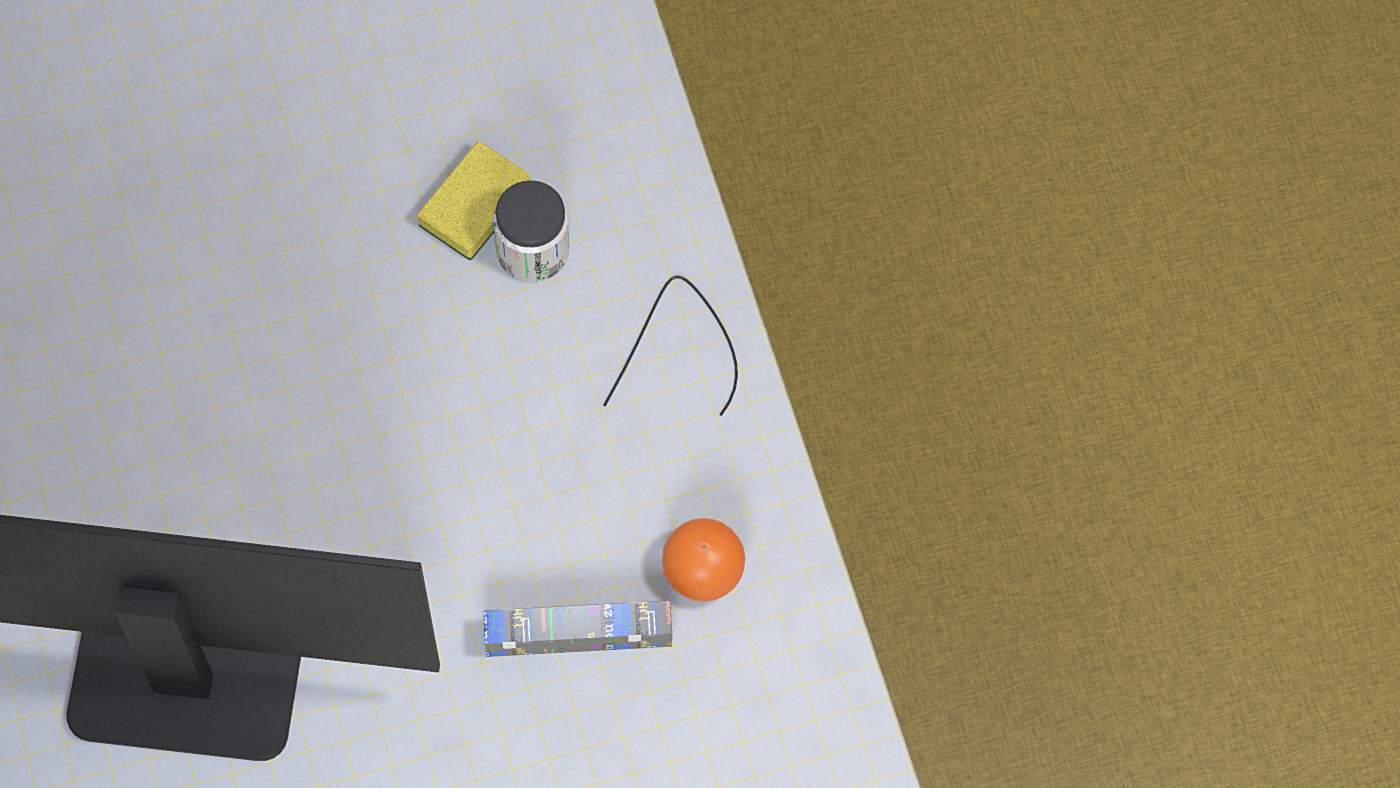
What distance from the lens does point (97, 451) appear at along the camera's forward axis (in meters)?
3.315

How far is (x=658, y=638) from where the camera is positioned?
3224mm

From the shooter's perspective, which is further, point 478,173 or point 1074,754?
point 1074,754

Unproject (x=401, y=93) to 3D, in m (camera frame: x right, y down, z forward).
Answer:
(-0.318, -0.321, 3.468)

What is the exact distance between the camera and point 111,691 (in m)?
3.215

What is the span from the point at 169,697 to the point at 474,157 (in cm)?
64.9

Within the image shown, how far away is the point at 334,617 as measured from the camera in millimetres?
2993

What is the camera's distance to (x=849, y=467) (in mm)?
4124

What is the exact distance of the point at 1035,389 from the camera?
416.8 cm

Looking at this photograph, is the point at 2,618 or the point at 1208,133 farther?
the point at 1208,133

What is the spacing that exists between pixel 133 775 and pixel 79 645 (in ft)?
0.471

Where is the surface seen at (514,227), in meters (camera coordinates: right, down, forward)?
(-0.189, -0.169, 3.304)

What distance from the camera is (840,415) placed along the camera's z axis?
163.35 inches

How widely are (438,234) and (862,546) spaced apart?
91.5 cm

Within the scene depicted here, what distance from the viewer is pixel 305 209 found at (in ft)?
11.210

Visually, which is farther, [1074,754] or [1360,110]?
[1360,110]

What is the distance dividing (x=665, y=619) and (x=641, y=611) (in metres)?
0.025
